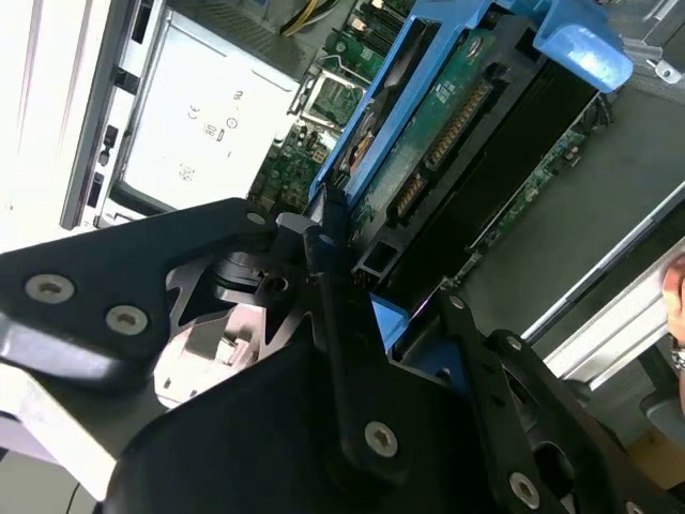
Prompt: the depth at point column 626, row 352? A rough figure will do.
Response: Its depth is about 22 in.

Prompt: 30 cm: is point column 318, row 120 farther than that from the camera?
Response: yes

